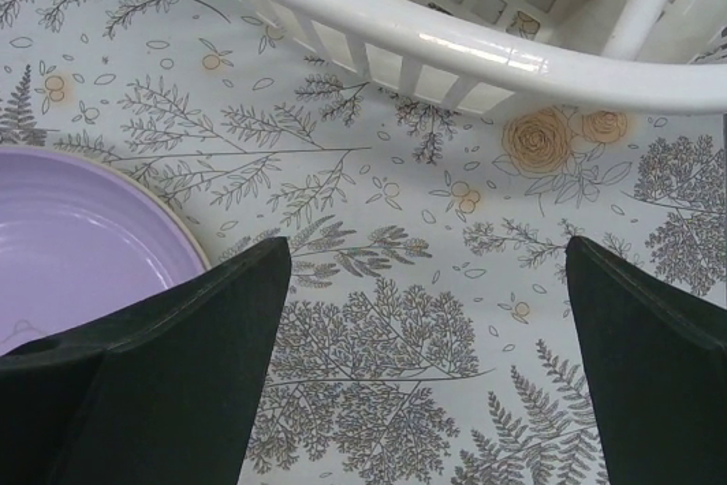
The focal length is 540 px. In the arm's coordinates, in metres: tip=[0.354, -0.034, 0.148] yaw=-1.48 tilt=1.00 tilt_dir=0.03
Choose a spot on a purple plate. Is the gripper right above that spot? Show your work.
Purple plate: at (85, 243)
Spot straight below the gripper: (401, 249)
Offset right in the picture ≈ -0.158 m
Offset up in the picture ≈ 0.001 m
Picture right, in the arm's axes = (cos(yaw), sin(yaw)) = (cos(-1.48), sin(-1.48)) = (0.091, -0.996)
Picture up, in the arm's axes = (-sin(yaw), cos(yaw)) = (0.996, 0.091)
Move = offset right · picture right + offset up · picture up = -0.158 · (0.091, -0.996) + 0.001 · (0.996, 0.091) = (-0.013, 0.157) m
Goal = tip + move = (0.354, -0.034) + (-0.013, 0.157) = (0.341, 0.123) m
Length of the move = √((-0.013)² + 0.157²) = 0.158 m
Lined up (within 0.02 m)? 0.158 ≥ 0.02, so no
